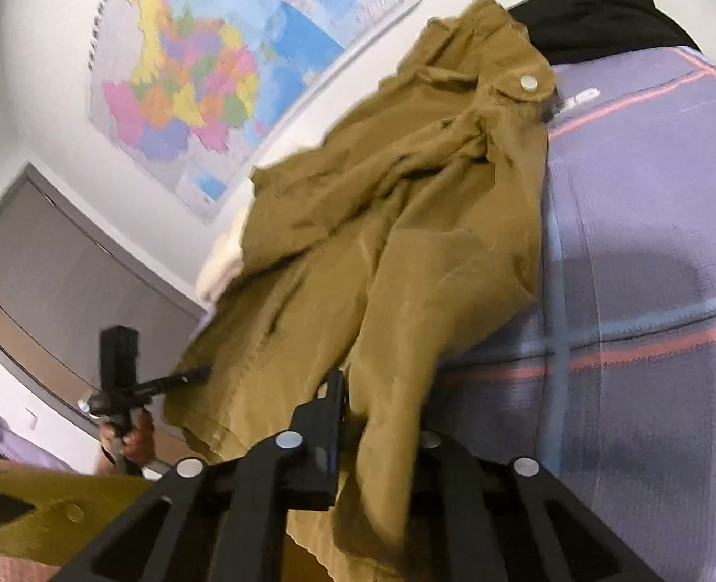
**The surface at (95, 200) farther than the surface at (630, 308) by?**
About 1094 mm

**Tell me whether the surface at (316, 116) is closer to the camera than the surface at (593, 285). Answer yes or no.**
No

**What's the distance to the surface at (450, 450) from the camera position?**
About 76 mm

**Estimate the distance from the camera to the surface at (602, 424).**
About 77 mm

